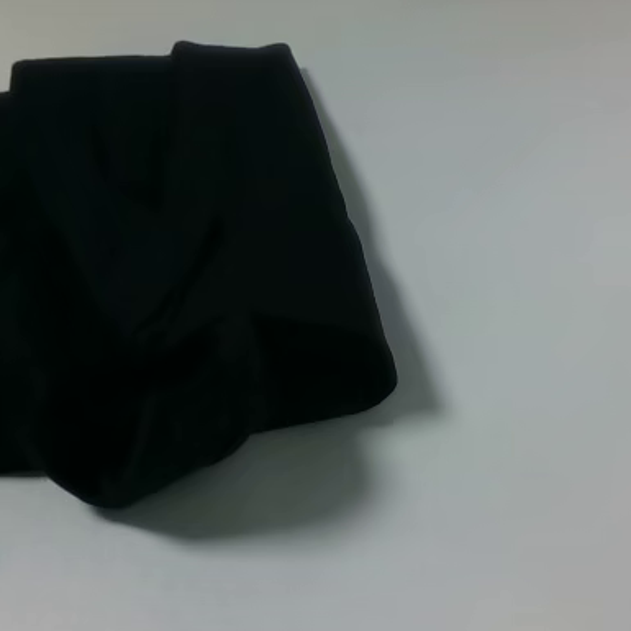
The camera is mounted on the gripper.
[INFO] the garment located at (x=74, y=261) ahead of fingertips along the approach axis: 13.4 inches
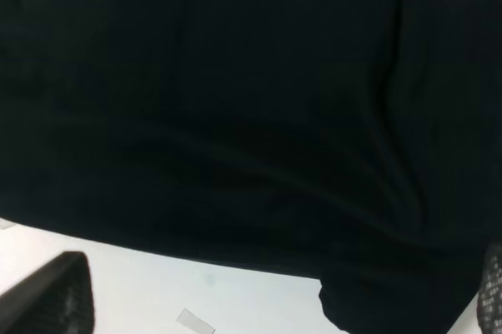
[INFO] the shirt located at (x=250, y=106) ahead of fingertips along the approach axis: 9.8 inches
